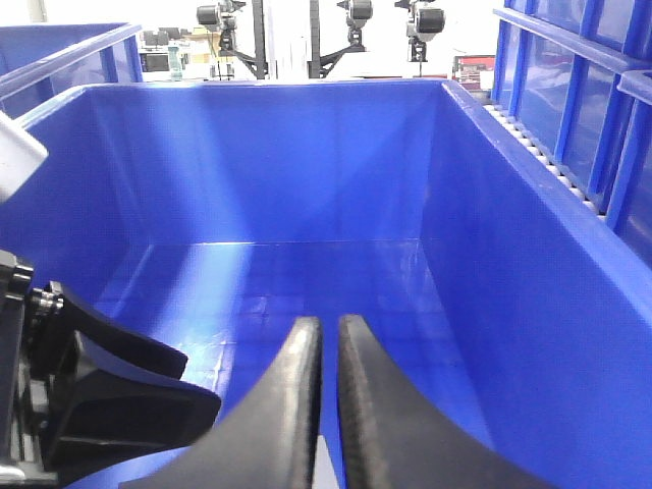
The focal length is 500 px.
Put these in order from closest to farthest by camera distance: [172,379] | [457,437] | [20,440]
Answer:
1. [457,437]
2. [20,440]
3. [172,379]

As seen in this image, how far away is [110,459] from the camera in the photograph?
194mm

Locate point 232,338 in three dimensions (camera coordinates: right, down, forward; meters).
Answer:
(-0.074, 0.089, 0.409)

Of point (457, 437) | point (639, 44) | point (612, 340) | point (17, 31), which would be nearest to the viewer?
point (457, 437)

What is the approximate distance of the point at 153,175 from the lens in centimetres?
50.5

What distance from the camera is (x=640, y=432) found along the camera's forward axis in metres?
0.175

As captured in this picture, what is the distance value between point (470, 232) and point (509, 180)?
8.0cm

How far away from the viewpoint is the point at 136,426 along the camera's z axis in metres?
0.199

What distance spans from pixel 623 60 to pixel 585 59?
115 millimetres

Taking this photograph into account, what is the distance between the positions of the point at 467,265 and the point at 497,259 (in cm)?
6.3

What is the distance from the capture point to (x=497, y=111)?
93.1 cm

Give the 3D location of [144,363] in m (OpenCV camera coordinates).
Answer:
(-0.091, 0.068, 0.256)

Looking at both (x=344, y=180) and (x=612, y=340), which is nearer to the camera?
(x=612, y=340)

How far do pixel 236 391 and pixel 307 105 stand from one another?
260 mm

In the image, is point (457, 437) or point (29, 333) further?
point (29, 333)

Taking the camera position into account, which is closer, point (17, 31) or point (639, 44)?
point (639, 44)

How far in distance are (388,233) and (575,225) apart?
1.008ft

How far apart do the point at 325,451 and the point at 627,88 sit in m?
0.411

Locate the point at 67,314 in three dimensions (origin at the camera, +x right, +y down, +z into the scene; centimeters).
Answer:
(-11.1, 3.7, 22.0)

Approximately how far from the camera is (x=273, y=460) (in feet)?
0.204

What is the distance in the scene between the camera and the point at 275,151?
490mm

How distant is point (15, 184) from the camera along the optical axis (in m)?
0.186

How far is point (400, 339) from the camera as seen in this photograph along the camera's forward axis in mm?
404
